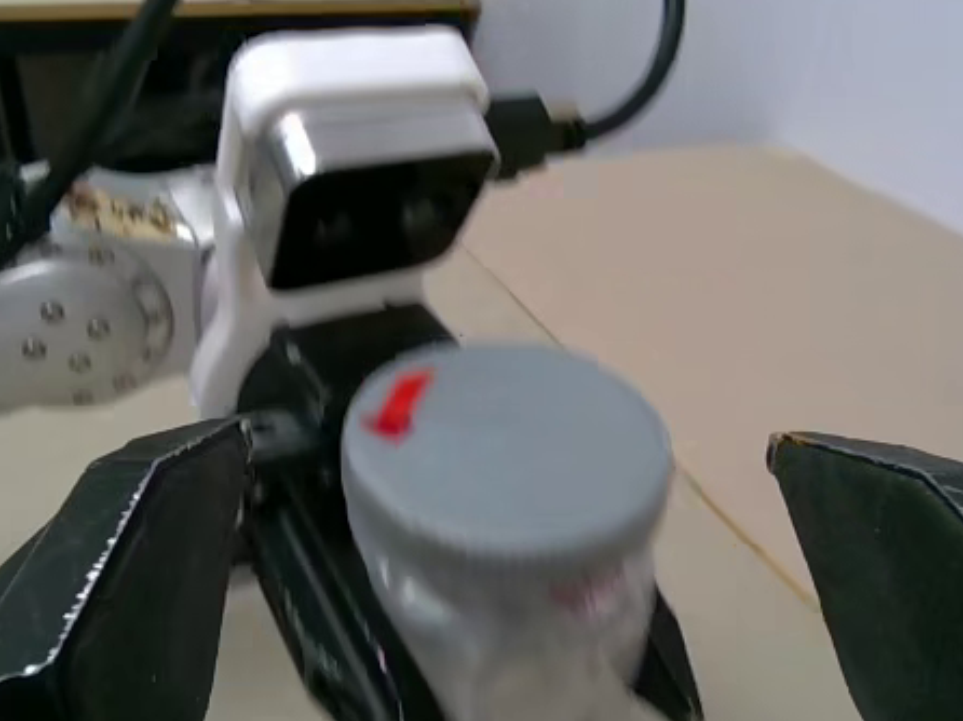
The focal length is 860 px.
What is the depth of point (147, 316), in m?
0.216
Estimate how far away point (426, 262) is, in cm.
18.0
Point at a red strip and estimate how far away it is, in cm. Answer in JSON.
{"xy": [389, 424], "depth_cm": 12.4}
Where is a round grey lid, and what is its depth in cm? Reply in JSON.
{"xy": [514, 458], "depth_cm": 11.5}
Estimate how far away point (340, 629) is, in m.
0.128
